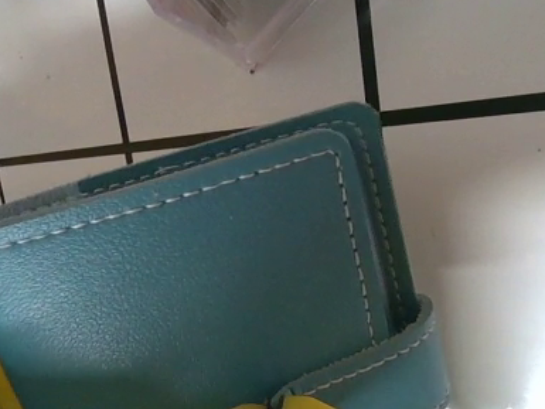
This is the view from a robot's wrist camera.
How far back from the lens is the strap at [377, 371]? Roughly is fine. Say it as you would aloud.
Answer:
Four inches.
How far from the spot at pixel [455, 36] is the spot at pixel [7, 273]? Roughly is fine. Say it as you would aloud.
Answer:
Four inches.
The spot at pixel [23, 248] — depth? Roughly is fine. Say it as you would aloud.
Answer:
Three inches.
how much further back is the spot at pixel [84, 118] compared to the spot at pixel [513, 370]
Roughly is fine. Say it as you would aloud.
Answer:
Three inches.
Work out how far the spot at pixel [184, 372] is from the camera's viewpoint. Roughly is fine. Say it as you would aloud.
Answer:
Four inches.
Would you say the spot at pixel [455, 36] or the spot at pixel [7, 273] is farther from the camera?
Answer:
The spot at pixel [455, 36].
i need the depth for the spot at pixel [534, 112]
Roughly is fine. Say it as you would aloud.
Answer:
Five inches.
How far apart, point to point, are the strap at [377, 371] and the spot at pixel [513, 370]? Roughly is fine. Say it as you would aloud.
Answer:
Two inches.
